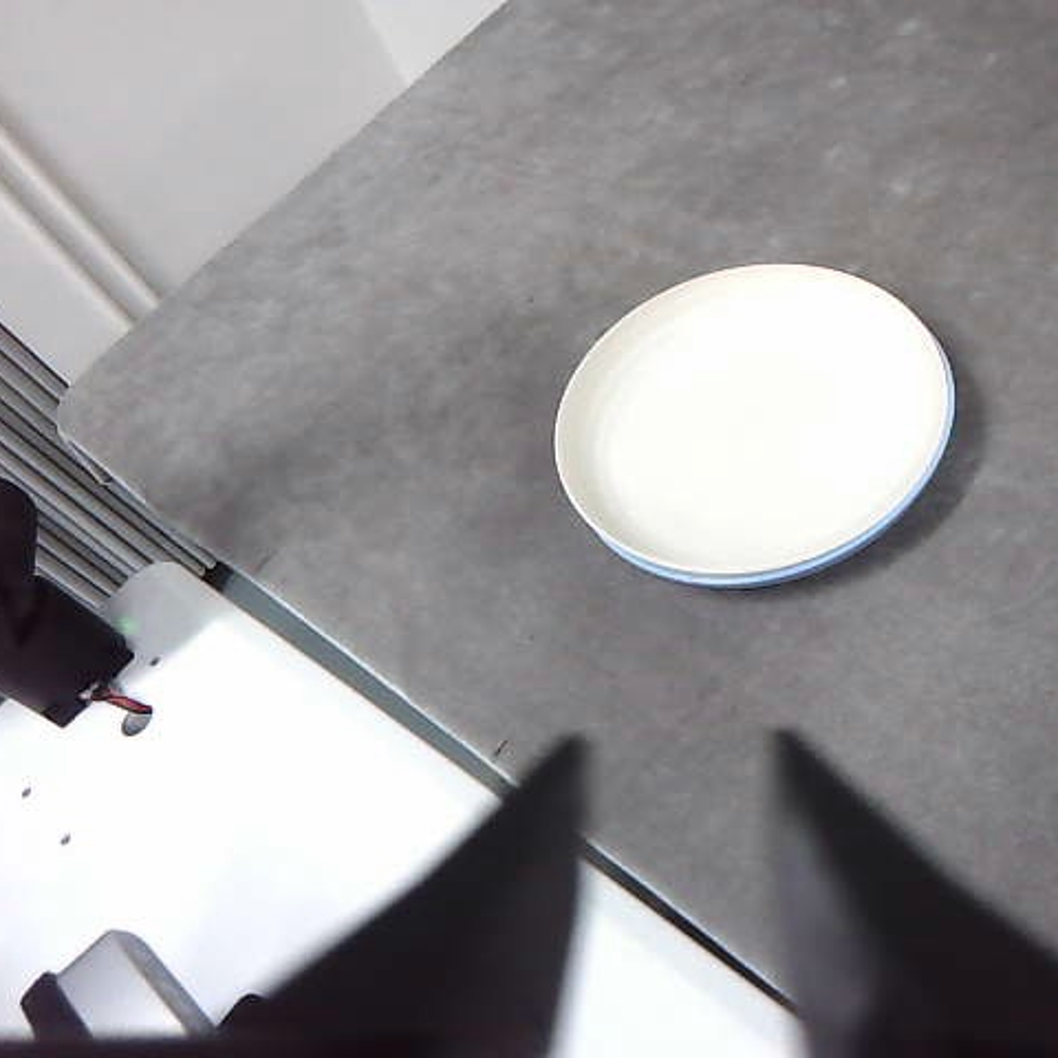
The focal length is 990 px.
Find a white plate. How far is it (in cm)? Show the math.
Pixel: (752, 424)
Edges: (579, 512), (933, 335)
Apparent size = sqrt((933 - 579)^2 + (512 - 335)^2) = 396 px
Real size ≈ 19.9 cm
Distance from the camera = focal length * real size / apparent size = 990 * 19.9 / 396 = 49.8 cm
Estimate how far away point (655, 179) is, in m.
0.697
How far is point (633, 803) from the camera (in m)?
0.433
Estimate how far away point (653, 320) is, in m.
0.568
